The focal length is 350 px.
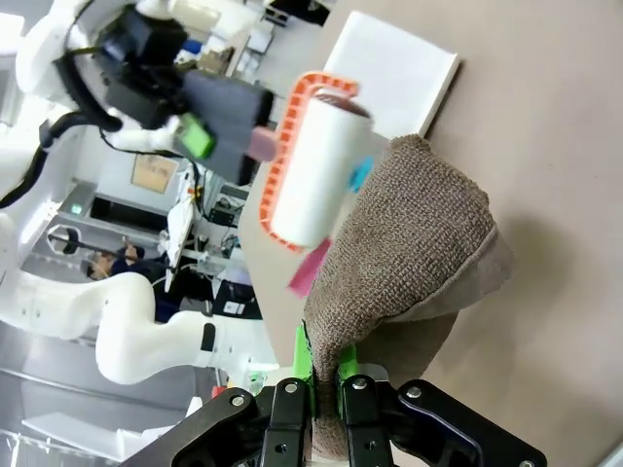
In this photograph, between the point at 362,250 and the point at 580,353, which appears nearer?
the point at 362,250

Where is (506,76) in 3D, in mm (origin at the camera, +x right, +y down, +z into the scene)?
(162, -137, 244)

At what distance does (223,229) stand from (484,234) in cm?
226.6

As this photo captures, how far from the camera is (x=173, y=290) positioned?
245.9 centimetres

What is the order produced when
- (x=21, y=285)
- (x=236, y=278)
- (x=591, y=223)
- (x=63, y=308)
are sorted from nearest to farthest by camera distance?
(x=591, y=223) → (x=21, y=285) → (x=63, y=308) → (x=236, y=278)

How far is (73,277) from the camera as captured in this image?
3.437 metres

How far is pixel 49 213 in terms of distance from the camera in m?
3.955

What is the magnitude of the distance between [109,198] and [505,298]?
18.106 ft

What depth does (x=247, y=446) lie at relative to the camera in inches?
3.69

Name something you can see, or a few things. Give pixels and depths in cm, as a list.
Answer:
- roller [311,175]: 23.8 cm
- cloth [409,253]: 11.2 cm

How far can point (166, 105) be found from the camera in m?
0.268

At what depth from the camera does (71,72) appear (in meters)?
0.249

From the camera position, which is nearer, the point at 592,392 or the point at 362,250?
the point at 362,250

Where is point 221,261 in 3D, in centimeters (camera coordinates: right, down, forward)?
(-58.6, 13.2, 227.7)

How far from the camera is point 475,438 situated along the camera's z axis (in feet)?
0.245

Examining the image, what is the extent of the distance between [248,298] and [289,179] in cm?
193.5

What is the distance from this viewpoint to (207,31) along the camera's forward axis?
161.26 inches

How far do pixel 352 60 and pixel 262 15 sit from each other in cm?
485.4
